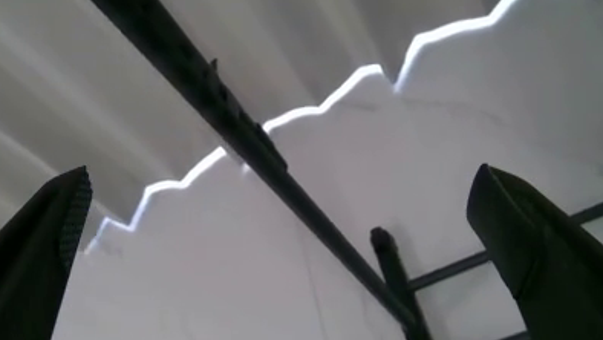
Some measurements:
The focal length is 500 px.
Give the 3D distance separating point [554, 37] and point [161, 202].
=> Roughly 38 inches.
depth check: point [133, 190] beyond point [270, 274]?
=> Yep.
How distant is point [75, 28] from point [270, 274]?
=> Roughly 25 inches.
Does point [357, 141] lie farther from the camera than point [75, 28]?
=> Yep.
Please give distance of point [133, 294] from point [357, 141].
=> Roughly 25 inches.
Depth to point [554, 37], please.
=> Roughly 42 inches.
